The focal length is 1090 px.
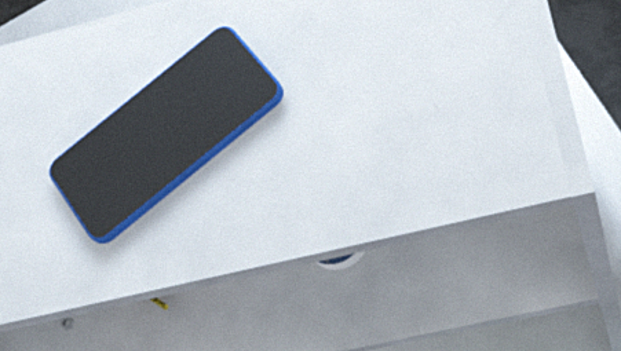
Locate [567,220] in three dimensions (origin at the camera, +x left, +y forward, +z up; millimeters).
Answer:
(-200, 844, -35)

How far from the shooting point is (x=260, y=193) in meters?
0.691

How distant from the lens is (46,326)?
0.951m

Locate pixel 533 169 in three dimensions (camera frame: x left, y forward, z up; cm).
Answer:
(-13.2, 64.1, 0.3)

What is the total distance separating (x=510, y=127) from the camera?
0.656 metres

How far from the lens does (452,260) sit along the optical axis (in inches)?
33.88

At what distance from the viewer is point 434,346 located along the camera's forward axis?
3.473 ft

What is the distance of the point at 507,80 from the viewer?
0.669 meters

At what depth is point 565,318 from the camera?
102.9 cm

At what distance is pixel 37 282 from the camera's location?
0.717 meters

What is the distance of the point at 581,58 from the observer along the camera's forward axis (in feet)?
6.054
